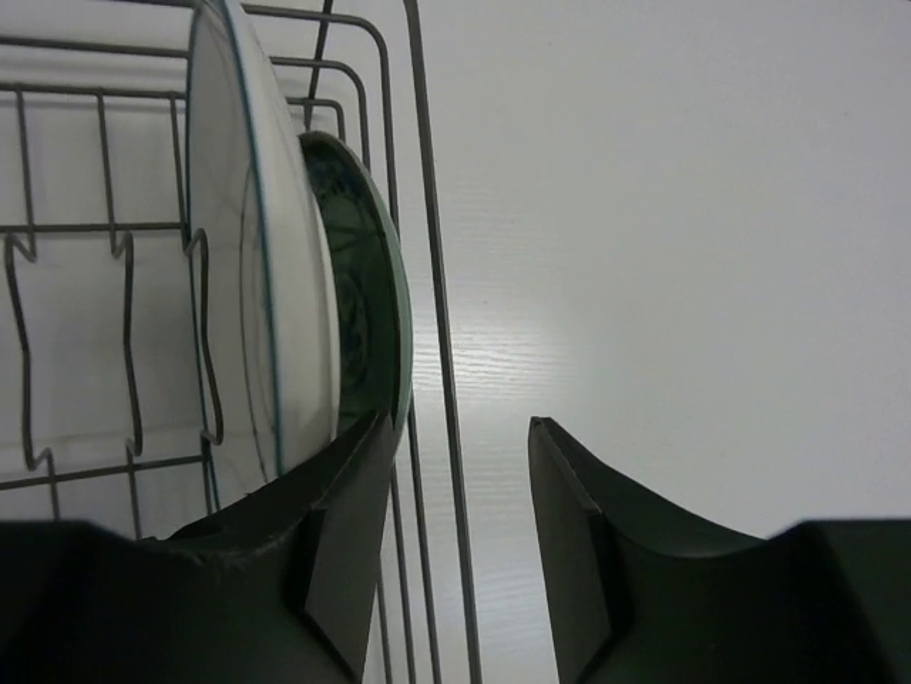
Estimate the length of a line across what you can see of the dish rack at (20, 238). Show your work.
Physical size ≈ 18.7 cm
Edge pixels: (113, 87), (113, 475)
Size in the image = 475 - 87 = 388 px
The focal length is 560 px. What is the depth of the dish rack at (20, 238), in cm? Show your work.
Distance from the camera = focal length * physical size / size in the image = 560 * 18.7 / 388 = 27.0 cm
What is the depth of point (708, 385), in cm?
38.2
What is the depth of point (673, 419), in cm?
37.2
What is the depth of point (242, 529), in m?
0.076
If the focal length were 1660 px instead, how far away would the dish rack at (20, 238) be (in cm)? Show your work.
Distance from the camera = focal length * physical size / size in the image = 1660 * 18.7 / 388 = 80.0 cm
